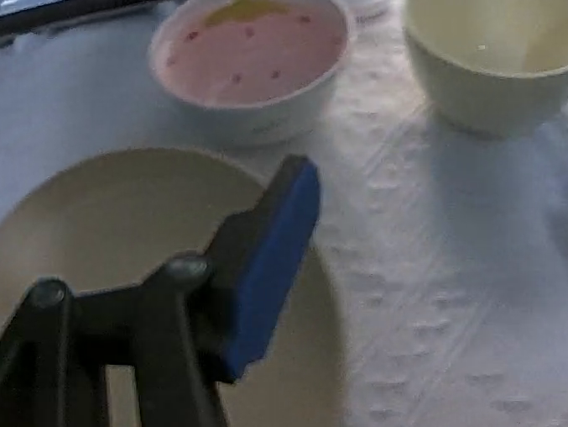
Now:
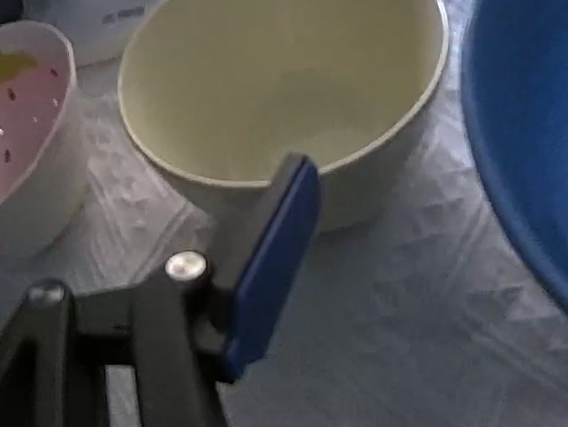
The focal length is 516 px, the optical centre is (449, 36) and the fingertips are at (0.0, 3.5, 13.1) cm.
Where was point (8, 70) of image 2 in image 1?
[252, 13]
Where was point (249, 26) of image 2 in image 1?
[465, 10]
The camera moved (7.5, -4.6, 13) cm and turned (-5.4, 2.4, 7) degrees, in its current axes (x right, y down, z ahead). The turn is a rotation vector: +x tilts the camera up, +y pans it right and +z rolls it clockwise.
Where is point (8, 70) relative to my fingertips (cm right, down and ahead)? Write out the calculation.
Same point in image 1: (252, 13)
Lens distortion: too large to triangulate
Depth by eye ~ 18.4 cm
Right of the camera ~ -21.7 cm
Down from the camera ~ 1.7 cm
From the fingertips = (right, down, depth) - fingertips = (-21.7, 1.7, 18.4) - (0.0, 3.5, 13.1) = (-21.7, -1.8, 5.3) cm
Would closing now pinch that exact spot? no
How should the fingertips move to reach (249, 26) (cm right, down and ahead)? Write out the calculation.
Same point in image 1: (465, 10)
Lens distortion: small
Corrected for the turn = (465, 10) rotated by (5.4, -2.4, -7) degrees = (437, -39)
Shift in x = 437 - 249 = 188 px
Pixels from centre = 437 - 449 = -12 px
Depth = (focal length * move right - pixels from centre * move ahead) / shift = (516 * 7.5 - (-12) * 13) / 188 = (3870 - (-156)) / 188 = 4026 / 188 = 21.4 cm
Right of the camera ~ -8.8 cm
Down from the camera ~ -0.4 cm
From the fingertips = (right, down, depth) - fingertips = (-8.8, -0.4, 21.4) - (0.0, 3.5, 13.1) = (-8.8, -3.9, 8.3) cm
Would closing now pinch that exact spot? no
